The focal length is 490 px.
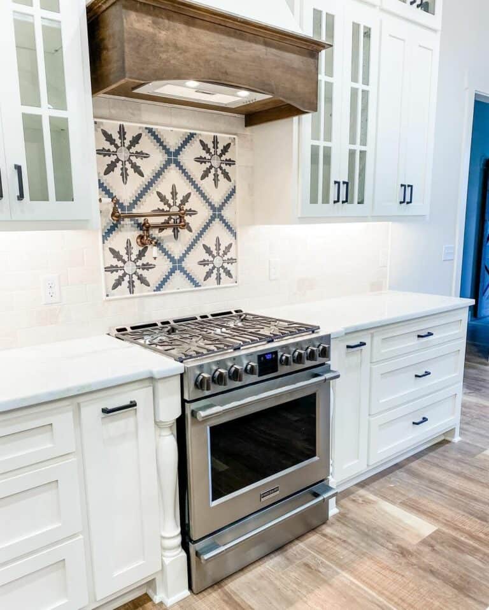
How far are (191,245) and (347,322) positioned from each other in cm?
89

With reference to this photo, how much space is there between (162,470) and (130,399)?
1.05ft

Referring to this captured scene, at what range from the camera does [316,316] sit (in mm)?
2664

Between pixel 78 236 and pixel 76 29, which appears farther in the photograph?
pixel 78 236

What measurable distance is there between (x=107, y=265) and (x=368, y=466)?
1.75 metres

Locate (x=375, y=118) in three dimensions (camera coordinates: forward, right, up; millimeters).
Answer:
(2838, 752, 1069)

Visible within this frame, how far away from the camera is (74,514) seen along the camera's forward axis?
1.68m

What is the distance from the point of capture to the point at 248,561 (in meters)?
2.13

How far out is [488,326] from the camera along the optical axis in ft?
20.7

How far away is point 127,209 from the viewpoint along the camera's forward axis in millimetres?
2299

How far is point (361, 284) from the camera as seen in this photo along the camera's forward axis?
135 inches

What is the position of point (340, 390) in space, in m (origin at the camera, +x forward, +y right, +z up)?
(2.47, 0.48, -0.43)

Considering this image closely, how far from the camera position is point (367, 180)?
2.87 m

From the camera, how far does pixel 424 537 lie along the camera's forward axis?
7.63 ft

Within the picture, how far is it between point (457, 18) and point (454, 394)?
2.84 meters

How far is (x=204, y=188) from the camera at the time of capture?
8.39 ft

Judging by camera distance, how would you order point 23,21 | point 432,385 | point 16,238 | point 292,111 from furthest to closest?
point 432,385 → point 292,111 → point 16,238 → point 23,21

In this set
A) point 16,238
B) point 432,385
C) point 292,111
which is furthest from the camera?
point 432,385

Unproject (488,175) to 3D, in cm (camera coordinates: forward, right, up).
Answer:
(605, 298, 158)

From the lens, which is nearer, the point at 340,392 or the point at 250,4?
the point at 250,4

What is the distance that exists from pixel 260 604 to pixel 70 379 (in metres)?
1.15

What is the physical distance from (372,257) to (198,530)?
222 centimetres
